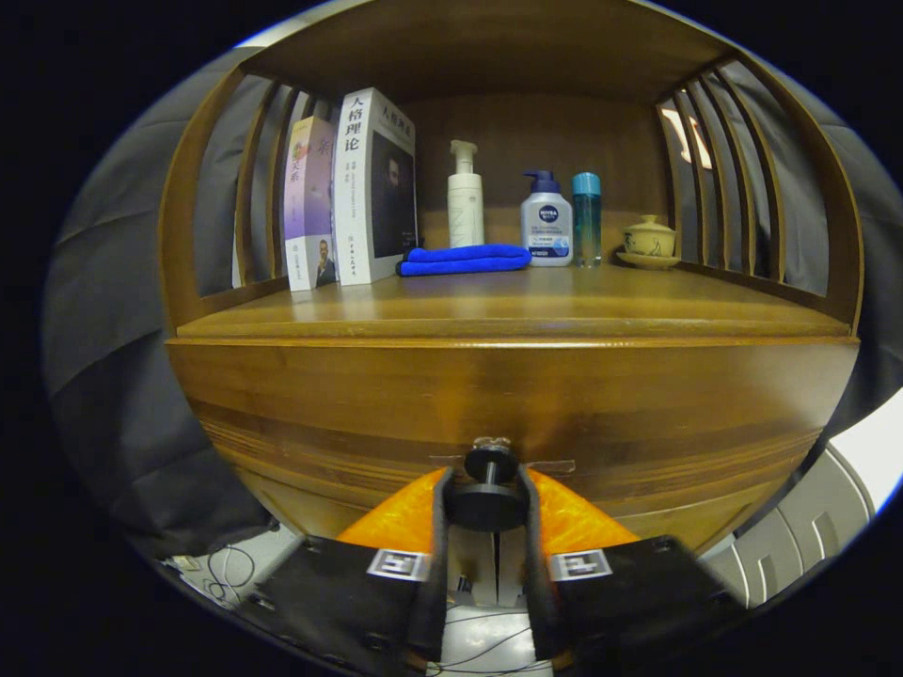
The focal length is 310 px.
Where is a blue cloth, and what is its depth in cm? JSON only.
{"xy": [464, 260], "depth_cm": 29.5}
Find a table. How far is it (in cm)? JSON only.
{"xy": [504, 306], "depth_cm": 15.1}
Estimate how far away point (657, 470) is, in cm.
14.3
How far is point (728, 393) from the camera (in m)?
0.124
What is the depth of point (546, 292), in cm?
18.5
